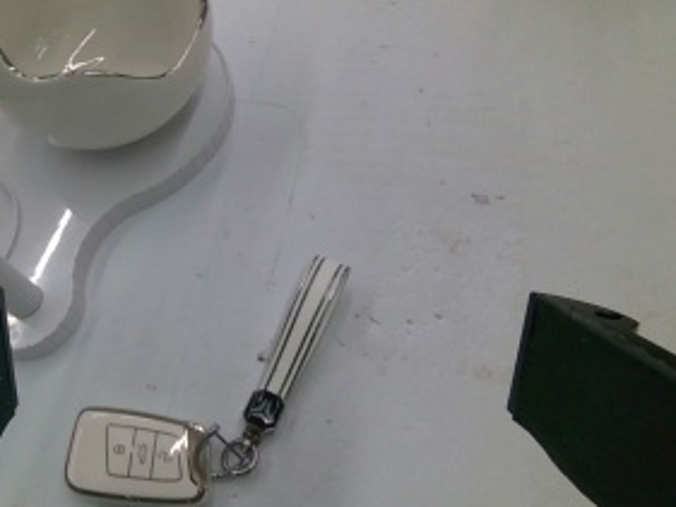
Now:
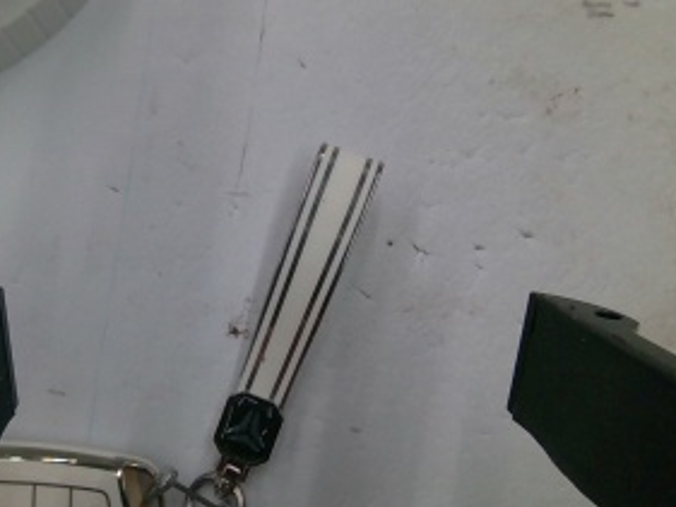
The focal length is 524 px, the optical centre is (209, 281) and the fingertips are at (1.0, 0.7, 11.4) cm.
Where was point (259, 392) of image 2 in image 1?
[272, 389]
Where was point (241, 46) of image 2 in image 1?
[278, 205]
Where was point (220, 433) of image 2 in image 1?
[247, 411]
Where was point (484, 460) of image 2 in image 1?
[408, 445]
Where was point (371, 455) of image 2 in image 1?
[338, 437]
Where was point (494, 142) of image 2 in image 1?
[420, 265]
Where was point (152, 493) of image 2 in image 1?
[203, 440]
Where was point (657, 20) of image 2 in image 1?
[514, 207]
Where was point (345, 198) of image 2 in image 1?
[328, 285]
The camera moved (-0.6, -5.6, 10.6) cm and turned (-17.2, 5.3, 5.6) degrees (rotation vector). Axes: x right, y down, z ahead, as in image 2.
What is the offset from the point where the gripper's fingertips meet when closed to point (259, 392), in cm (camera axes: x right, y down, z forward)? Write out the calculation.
Match in image 1: (272, 389)
Lens distortion: small
Without the rotation = (272, 389) rotated by (17.2, -5.3, -5.6) degrees = (225, 226)
Disparity in y = 226 - 392 = -166 px
Pixels from centre = 226 - 281 = -55 px
Depth = (focal length * move down - pixels from centre * move ahead) / disparity = (524 * (-5.6) - (-55) * 10.6) / (-166) = (-2934.4 - (-583)) / (-166) = -2351.4 / (-166) = 14.2 cm
Right of the camera = (x - centre x) * depth / focal length = (259 - 209) * 14.2 / 524 = 1.4 cm
Down from the camera = (y - centre y) * depth / focal length = (392 - 281) * 14.2 / 524 = 3.0 cm
Offset = (right, down, depth) - fingertips = (1.4, 3.0, 14.2) - (1.0, 0.7, 11.4) = (0.4, 2.3, 2.8) cm
Between the fingers? no
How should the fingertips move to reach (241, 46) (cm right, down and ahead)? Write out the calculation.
Match in image 1: (278, 205)
Lens distortion: small
Without the rotation = (278, 205) rotated by (17.2, -5.3, -5.6) degrees = (217, 28)
Disparity in x = 217 - 241 = -24 px
Pixels from centre = 217 - 209 = 8 px
Depth = (focal length * move right - pixels from centre * move ahead) / disparity = (524 * (-0.6) - 8 * 10.6) / (-24) = (-314.4 - 84.8) / (-24) = -399.2 / (-24) = 16.6 cm
Right of the camera = (x - centre x) * depth / focal length = (241 - 209) * 16.6 / 524 = 1.0 cm
Down from the camera = (y - centre y) * depth / focal length = (46 - 281) * 16.6 / 524 = -7.4 cm
Offset = (right, down, depth) - fingertips = (1.0, -7.4, 16.6) - (1.0, 0.7, 11.4) = (0.0, -8.1, 5.2) cm
Between the fingers? no
